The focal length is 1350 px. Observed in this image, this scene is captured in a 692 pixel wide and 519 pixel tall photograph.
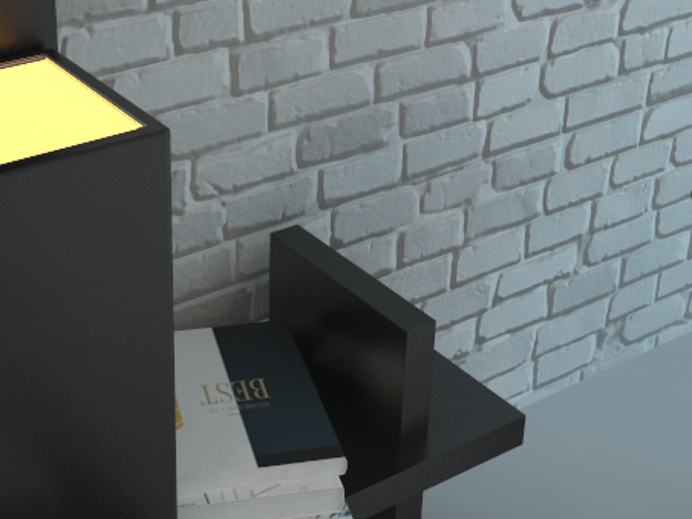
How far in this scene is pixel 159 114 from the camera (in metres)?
1.44

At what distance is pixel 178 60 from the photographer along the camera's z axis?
1.42 m

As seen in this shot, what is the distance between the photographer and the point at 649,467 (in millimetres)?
1980

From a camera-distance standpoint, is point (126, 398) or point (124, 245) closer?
point (124, 245)

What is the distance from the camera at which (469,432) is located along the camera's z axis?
1.52 metres

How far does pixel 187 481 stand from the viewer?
1328 mm

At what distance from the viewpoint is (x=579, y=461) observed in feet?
6.50

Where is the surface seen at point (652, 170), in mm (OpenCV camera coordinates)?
(452, -133, 2038)

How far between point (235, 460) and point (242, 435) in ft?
0.13

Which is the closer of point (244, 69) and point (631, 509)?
point (244, 69)

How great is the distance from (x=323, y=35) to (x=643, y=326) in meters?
0.90

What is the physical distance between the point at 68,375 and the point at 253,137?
49cm

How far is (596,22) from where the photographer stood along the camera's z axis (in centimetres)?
182

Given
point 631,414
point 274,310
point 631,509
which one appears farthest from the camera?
point 631,414

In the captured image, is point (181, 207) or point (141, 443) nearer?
point (141, 443)

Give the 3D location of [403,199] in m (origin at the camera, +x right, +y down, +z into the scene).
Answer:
(0.07, -0.08, 1.73)

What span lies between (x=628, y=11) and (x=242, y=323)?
687mm

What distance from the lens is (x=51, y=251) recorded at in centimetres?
106

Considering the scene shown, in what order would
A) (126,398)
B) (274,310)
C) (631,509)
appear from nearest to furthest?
(126,398)
(274,310)
(631,509)

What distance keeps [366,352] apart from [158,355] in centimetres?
37

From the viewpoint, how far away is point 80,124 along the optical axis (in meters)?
1.08

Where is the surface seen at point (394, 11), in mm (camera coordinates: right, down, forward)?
(57, -292, 1582)

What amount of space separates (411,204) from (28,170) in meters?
0.80
